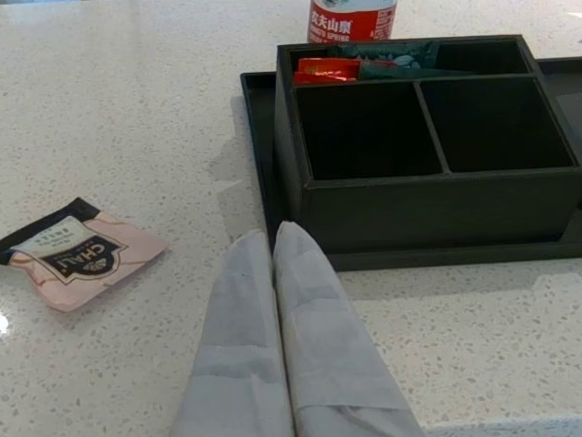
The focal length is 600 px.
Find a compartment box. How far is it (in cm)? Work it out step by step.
Location: (429, 162)
Endpoints: (428, 78), (436, 245)
Size in pixels = sqrt((436 - 428)^2 + (245 - 78)^2) = 167 px
Physical size: about 9.9 cm
Distance from the camera = focal length * physical size / size in pixels = 600 * 9.9 / 167 = 35.6 cm
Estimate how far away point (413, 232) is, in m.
0.349
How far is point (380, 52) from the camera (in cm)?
37.3
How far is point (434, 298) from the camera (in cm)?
35.1
